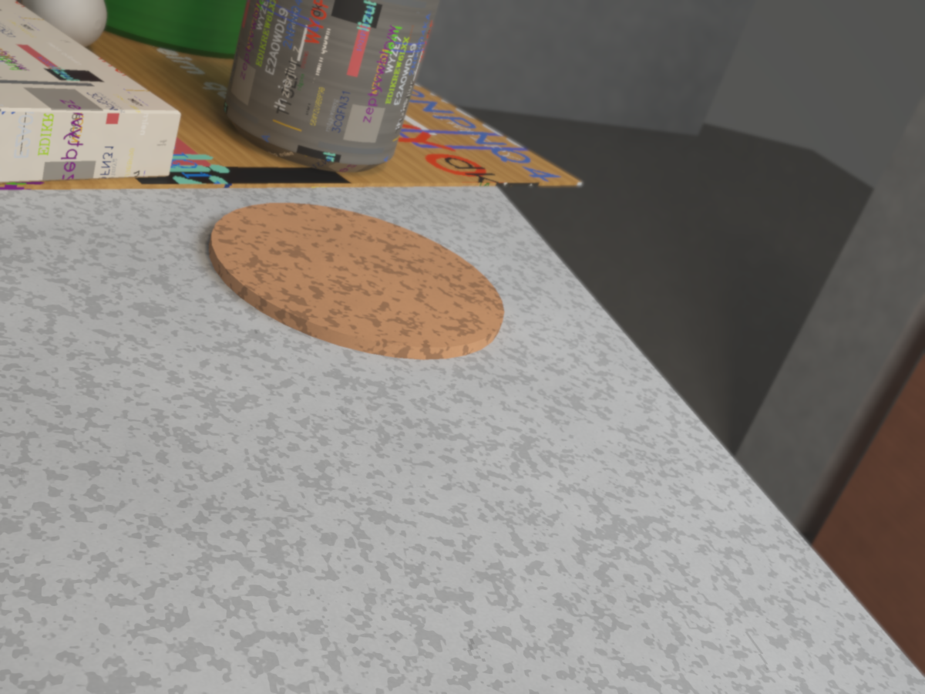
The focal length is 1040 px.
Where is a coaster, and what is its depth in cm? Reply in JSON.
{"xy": [355, 281], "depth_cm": 31.4}
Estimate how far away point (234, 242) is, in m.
0.311
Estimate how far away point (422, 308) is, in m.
0.313
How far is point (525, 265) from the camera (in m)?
0.383
